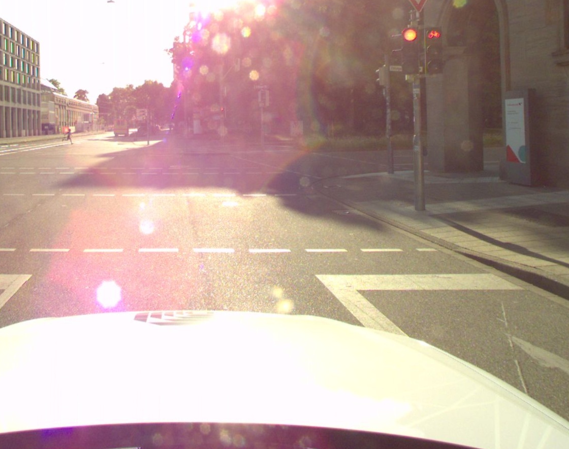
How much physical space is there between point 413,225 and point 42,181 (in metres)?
9.81

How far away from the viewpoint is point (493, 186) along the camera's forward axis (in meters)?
11.5

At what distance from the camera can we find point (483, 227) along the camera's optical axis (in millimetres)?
7937

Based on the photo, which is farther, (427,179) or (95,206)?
(427,179)

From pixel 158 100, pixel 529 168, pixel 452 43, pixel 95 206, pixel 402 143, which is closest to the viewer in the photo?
pixel 95 206

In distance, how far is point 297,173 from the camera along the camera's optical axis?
16222 millimetres

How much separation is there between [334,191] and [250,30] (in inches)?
1344

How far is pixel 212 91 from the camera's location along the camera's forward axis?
44.8m

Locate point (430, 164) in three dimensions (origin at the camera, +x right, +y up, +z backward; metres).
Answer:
(4.01, 1.81, -15.65)

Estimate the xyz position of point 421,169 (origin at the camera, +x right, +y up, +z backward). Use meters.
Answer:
(3.86, 1.69, -15.97)

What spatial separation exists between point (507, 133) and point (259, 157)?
12.1 metres

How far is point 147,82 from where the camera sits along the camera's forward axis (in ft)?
231

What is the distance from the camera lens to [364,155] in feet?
75.1

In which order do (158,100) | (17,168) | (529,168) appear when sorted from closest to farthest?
1. (529,168)
2. (17,168)
3. (158,100)

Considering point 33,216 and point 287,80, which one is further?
point 287,80

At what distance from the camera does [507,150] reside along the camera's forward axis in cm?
1186

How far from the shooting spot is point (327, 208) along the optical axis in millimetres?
10026

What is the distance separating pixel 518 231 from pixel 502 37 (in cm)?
621

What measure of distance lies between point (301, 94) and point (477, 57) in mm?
32093

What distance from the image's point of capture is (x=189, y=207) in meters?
9.40

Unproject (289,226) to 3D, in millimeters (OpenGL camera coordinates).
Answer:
(-1, -4, -8185)

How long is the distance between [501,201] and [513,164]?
214 cm

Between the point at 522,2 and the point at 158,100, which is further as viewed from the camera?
the point at 158,100
